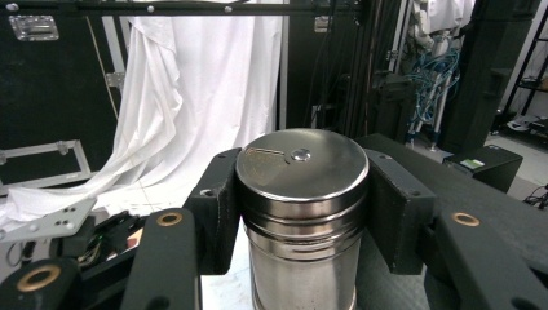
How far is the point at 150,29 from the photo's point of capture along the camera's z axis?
4.641 ft

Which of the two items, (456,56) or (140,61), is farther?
(456,56)

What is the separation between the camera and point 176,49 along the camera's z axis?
1544mm

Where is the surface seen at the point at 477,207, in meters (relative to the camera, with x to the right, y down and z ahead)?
(0.177, 0.047, 0.243)

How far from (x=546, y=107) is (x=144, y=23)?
322.6cm

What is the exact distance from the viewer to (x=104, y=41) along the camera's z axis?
143.3 centimetres

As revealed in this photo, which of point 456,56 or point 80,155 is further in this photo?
point 456,56

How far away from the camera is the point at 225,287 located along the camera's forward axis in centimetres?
41.4

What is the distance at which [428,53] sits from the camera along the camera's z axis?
2.089m

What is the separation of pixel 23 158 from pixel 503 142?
11.329ft

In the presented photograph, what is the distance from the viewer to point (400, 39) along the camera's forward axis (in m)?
2.208

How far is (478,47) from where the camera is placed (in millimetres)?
1880

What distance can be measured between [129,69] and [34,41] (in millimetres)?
421

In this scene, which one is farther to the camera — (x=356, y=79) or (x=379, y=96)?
(x=379, y=96)

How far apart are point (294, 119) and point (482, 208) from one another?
6.087ft

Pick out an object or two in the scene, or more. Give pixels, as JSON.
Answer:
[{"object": "canister", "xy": [303, 213]}]

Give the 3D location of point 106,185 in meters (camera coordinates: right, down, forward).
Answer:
(-0.973, 0.183, 1.625)

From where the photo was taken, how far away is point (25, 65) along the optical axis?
1.357 metres
